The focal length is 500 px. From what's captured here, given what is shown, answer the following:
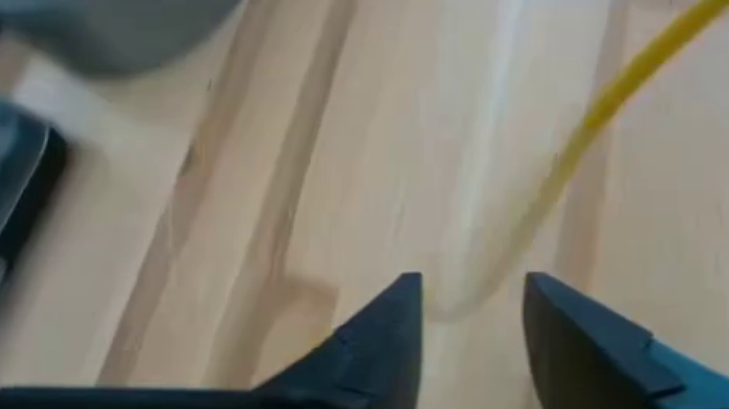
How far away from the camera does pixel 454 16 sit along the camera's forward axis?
0.223 metres

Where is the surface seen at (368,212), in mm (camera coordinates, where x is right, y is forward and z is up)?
(2, 200, -3)

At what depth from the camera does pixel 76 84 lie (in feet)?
0.866

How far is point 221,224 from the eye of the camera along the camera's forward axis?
8.47 inches

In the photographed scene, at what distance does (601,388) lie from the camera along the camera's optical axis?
0.205 ft

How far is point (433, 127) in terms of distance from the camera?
20.6 centimetres

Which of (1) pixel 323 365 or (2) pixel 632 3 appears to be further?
(2) pixel 632 3

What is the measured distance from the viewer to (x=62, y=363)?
21.1 centimetres

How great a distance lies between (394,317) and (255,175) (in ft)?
0.500

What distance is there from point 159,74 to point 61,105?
0.053 meters

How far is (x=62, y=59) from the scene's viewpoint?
0.248 m

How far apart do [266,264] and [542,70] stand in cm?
13.8

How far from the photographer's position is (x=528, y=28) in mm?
211

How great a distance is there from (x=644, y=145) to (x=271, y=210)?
15.0 centimetres

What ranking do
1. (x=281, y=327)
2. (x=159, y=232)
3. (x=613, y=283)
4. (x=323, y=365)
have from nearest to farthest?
(x=323, y=365), (x=613, y=283), (x=281, y=327), (x=159, y=232)

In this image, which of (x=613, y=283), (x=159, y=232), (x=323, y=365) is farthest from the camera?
(x=159, y=232)

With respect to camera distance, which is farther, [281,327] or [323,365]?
[281,327]

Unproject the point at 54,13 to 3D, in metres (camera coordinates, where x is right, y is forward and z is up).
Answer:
(-0.126, 0.218, 0.078)

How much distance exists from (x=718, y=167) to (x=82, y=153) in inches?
10.73

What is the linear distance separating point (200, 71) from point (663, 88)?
0.674 feet

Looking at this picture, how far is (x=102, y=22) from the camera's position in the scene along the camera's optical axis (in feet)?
0.739

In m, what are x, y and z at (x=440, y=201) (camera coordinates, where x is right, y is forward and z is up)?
(0.030, 0.194, 0.001)

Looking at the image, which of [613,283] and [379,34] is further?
[379,34]
